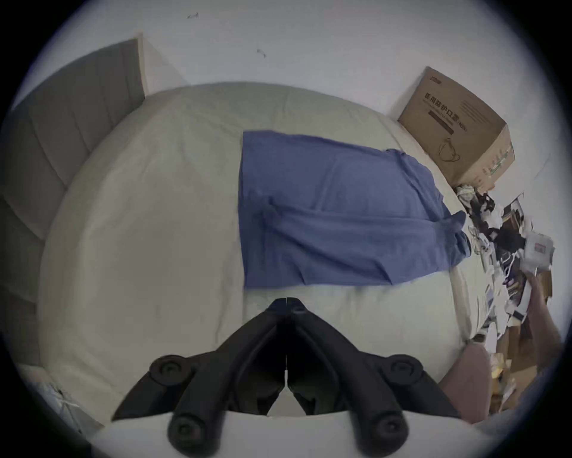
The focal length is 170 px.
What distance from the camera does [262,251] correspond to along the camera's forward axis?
21.9cm

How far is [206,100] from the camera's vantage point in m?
0.430

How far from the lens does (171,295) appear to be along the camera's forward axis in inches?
6.54

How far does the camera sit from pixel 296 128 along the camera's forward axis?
0.397 meters

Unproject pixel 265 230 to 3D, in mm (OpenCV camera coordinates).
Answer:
(-29, 1, 235)

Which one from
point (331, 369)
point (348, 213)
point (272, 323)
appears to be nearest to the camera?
point (331, 369)

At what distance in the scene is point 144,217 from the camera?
204 mm

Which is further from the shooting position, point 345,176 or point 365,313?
point 345,176

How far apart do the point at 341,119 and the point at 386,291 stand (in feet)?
1.902

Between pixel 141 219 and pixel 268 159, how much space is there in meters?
0.250

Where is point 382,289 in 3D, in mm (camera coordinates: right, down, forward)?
(149, 92, 225)

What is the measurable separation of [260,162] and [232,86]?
1.912 feet

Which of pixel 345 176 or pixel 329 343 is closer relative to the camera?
pixel 329 343

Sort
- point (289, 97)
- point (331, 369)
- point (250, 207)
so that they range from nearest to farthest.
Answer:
point (331, 369) → point (250, 207) → point (289, 97)

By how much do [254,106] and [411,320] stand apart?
65.8 centimetres

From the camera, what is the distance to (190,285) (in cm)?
17.8

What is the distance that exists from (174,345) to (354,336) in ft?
0.736

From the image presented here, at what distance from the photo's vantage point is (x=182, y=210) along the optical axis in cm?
22.4

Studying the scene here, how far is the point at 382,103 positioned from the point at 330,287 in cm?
111.9

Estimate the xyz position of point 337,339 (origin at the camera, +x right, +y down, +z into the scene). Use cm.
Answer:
(2.3, 4.9, 6.3)

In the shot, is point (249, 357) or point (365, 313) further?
point (365, 313)

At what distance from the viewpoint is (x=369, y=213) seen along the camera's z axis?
0.296m

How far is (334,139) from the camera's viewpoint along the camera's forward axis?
40.6cm
